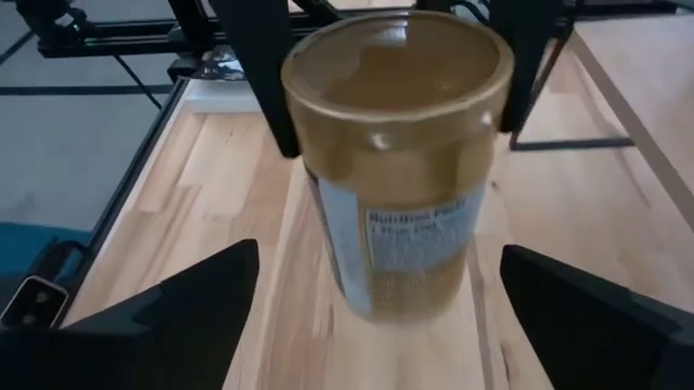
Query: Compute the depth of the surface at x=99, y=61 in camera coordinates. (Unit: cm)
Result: 201.5 centimetres
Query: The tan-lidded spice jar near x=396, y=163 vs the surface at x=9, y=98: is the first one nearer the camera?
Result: yes
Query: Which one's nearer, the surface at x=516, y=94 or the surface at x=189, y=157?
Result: the surface at x=516, y=94
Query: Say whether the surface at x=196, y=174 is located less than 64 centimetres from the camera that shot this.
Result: yes
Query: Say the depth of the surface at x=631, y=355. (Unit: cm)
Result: 6.3 centimetres
